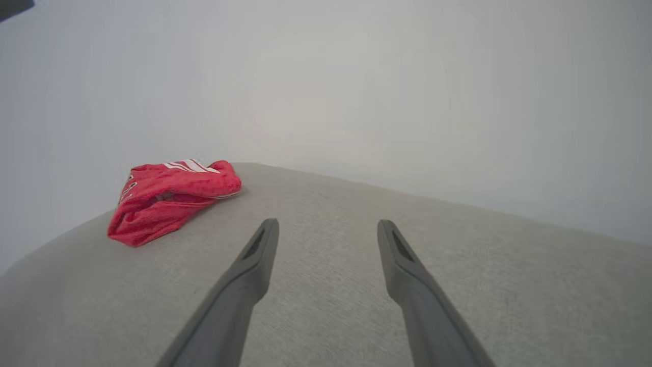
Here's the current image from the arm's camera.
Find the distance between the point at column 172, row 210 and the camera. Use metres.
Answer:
About 0.358 metres
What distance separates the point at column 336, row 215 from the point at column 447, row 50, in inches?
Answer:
About 13.5 inches
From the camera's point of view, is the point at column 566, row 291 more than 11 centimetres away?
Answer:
Yes
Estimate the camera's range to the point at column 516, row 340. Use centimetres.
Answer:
About 17.1 centimetres
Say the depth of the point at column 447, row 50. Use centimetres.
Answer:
About 42.2 centimetres
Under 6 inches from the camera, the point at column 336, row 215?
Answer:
No
